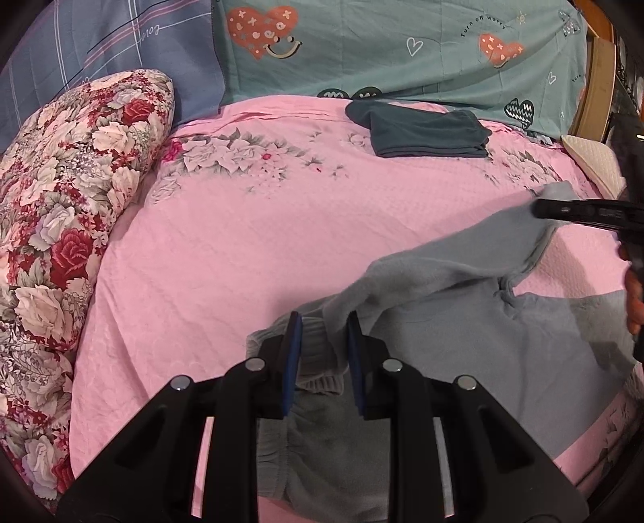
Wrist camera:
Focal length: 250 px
The spot at pixel (340, 202) has a depth from the camera of 27.9 cm.
The spot at pixel (454, 375) has a depth from the camera of 14.8 cm.
The spot at pixel (428, 74) has a depth from the camera of 41.7 cm.
The spot at pixel (428, 122) has a depth from the camera of 38.7 cm.
The spot at pixel (467, 329) has a depth from the camera of 17.1 cm.
